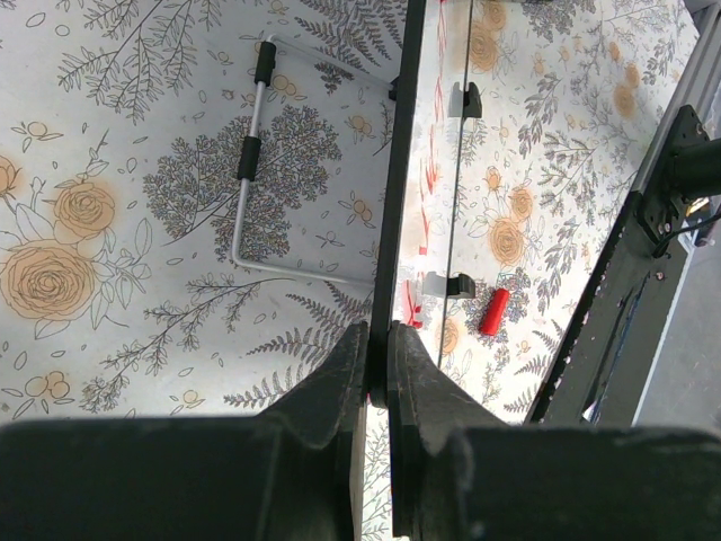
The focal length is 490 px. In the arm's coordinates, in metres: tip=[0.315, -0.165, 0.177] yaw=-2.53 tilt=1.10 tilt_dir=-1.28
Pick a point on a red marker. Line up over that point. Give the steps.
Red marker: at (489, 326)
Going straight down, the gripper lands at: (239, 338)
Offset right in the image ≈ 0.198 m
Offset up in the image ≈ 0.010 m
Image right, in the arm's axes = (cos(yaw), sin(yaw)) = (cos(-2.53), sin(-2.53)) = (-0.819, -0.574)
Image up, in the arm's axes = (-sin(yaw), cos(yaw)) = (0.574, -0.819)
Move = offset right · image right + offset up · image up = 0.198 · (-0.819, -0.574) + 0.010 · (0.574, -0.819) = (-0.156, -0.122) m
Goal = tip + move = (0.315, -0.165) + (-0.156, -0.122) = (0.159, -0.287) m
Length of the move = √((-0.156)² + (-0.122)²) = 0.198 m
Already lined up (within 0.02 m)? 0.198 ≥ 0.02, so no
